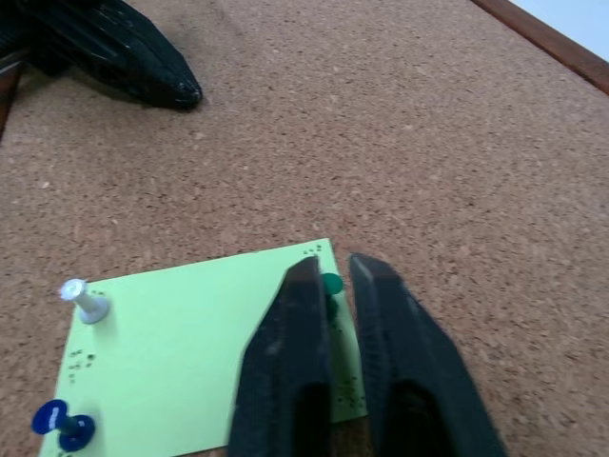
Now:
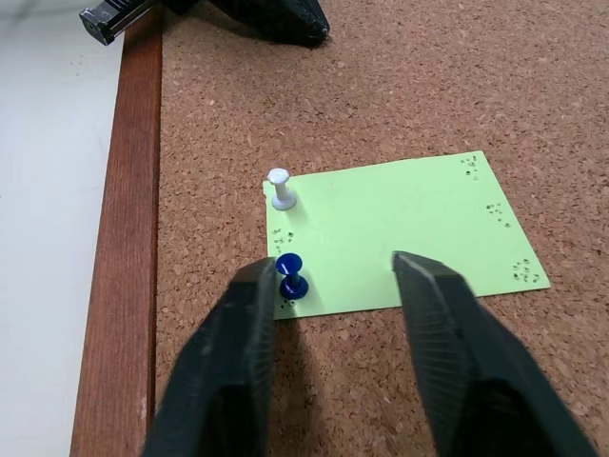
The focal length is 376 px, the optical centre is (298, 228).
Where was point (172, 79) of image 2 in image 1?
[8, 156]
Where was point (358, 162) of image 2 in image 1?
[191, 256]
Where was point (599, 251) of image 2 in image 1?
hidden
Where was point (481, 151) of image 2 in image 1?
[327, 239]
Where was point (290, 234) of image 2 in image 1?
[91, 357]
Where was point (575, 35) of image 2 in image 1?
[442, 101]
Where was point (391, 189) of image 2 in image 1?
[220, 290]
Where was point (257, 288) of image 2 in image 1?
on the gripper
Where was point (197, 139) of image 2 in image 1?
[16, 232]
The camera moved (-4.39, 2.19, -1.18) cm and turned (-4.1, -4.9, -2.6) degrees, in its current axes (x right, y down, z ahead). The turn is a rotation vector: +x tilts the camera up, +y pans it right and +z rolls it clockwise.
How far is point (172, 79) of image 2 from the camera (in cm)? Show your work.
In image 1: (8, 156)
Lens distortion: small
Corrected for the turn = (8, 156) rotated by (4.1, 4.9, 2.6) degrees = (56, 121)
Shift in x = 56 - 172 = -116 px
Pixels from centre = 56 - 298 = -242 px
Depth = (focal length * move right - pixels from centre * move ahead) / shift = (376 * (-4.39) - (-242) * (-1.18)) / (-116) = (-1650.64 - 285.56) / (-116) = -1936.2 / (-116) = 16.7 cm
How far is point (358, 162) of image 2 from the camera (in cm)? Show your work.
In image 1: (191, 256)
Lens distortion: small
Corrected for the turn = (191, 256) rotated by (4.1, 4.9, 2.6) degrees = (225, 225)
Shift in x = 225 - 358 = -133 px
Pixels from centre = 225 - 298 = -73 px
Depth = (focal length * move right - pixels from centre * move ahead) / shift = (376 * (-4.39) - (-73) * (-1.18)) / (-133) = (-1650.64 - 86.14) / (-133) = -1736.78 / (-133) = 13.1 cm
